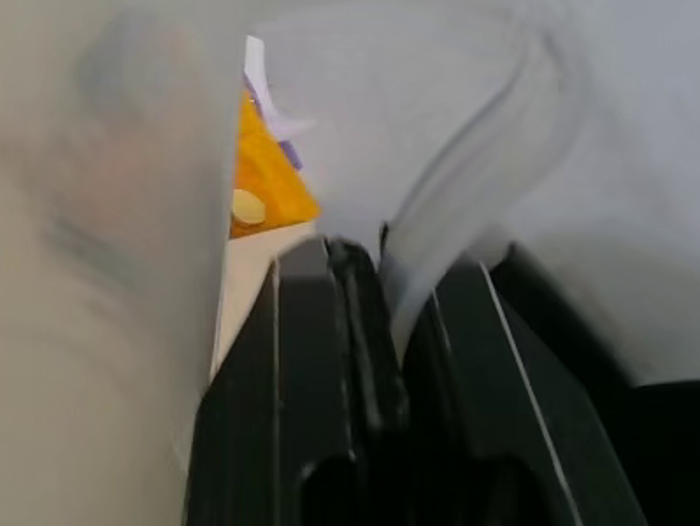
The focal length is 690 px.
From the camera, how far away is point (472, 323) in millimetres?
69

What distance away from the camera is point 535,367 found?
6.6 cm

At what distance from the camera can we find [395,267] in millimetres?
66

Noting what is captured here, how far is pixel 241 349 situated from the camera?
2.70 inches

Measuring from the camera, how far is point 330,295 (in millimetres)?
66

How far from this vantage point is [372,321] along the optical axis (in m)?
0.069

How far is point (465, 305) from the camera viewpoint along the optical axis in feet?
0.217
